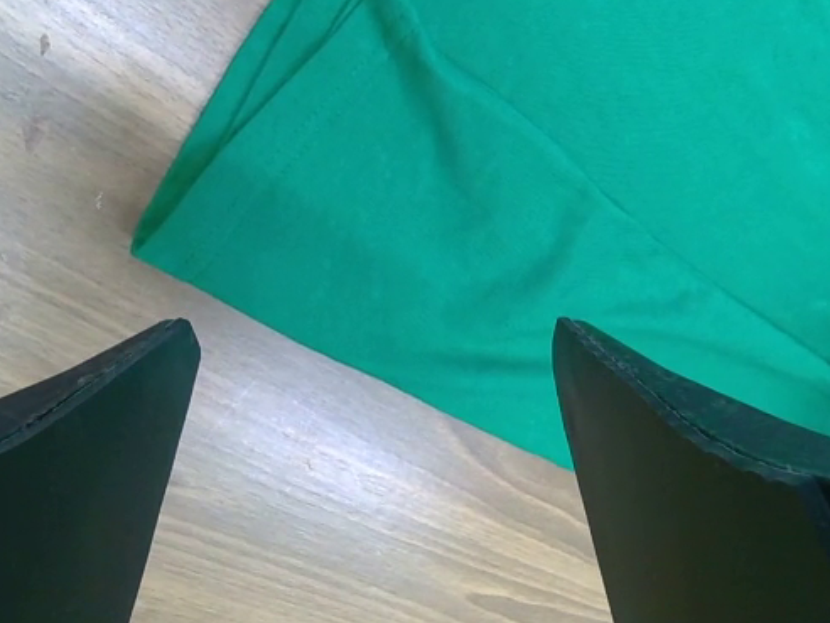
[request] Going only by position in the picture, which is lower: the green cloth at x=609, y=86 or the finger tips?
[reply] the finger tips
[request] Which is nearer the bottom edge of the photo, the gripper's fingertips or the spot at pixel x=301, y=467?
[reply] the spot at pixel x=301, y=467
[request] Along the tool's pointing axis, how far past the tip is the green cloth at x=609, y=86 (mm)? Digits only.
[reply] 144
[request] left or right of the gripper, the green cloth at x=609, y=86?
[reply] right
